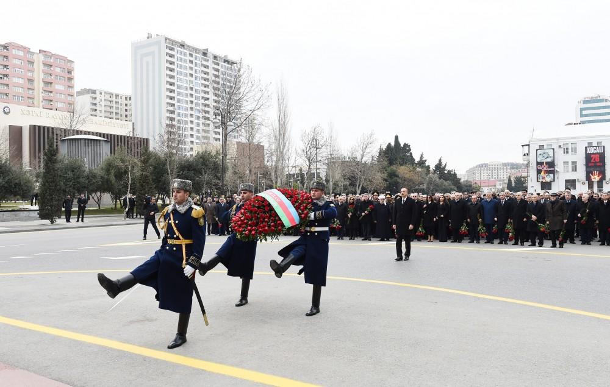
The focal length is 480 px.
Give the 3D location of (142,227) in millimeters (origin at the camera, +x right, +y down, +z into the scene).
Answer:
(-9787, 2020, 28844)

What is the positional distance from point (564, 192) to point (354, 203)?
8.37 metres

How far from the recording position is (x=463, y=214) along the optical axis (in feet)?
61.3

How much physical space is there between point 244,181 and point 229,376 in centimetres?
4973

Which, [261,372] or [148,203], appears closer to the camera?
[261,372]

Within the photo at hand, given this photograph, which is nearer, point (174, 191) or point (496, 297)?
point (174, 191)

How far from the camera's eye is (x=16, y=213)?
33.6 m

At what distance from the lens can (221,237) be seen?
21.0 meters

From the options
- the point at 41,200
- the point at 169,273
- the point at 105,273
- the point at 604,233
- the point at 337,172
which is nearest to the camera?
the point at 169,273

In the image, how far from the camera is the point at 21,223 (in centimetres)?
3016

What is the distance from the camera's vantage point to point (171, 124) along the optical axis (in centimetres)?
4919

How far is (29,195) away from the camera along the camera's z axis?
118ft

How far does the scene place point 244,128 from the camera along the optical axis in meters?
42.6

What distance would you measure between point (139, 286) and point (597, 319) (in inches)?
288

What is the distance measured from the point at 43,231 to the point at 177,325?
2377 cm

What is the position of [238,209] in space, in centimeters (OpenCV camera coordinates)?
(-107, 27, 776)

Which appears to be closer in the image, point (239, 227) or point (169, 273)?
point (169, 273)

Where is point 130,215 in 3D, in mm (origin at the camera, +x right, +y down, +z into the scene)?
(-14899, 1872, 40844)

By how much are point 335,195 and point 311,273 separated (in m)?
18.3

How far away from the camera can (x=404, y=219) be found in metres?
12.5

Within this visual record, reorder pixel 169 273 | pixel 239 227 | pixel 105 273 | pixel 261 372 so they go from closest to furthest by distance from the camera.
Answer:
pixel 261 372 < pixel 169 273 < pixel 239 227 < pixel 105 273

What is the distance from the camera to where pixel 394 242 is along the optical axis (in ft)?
60.7

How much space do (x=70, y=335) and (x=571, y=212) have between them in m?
17.8
